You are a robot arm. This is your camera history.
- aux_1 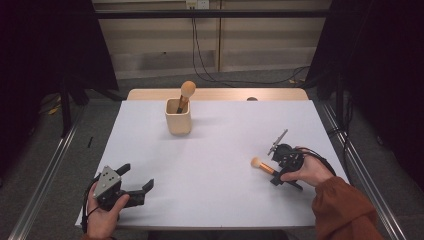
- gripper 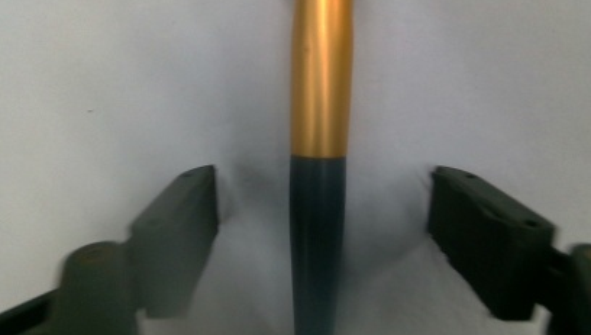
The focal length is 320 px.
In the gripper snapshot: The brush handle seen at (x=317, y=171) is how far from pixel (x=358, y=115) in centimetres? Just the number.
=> 2.6
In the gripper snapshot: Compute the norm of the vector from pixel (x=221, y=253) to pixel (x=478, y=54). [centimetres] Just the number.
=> 10.3
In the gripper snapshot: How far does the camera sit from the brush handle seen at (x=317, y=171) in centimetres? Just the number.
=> 8.5
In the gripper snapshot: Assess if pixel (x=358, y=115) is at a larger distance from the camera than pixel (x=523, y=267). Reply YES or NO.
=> YES
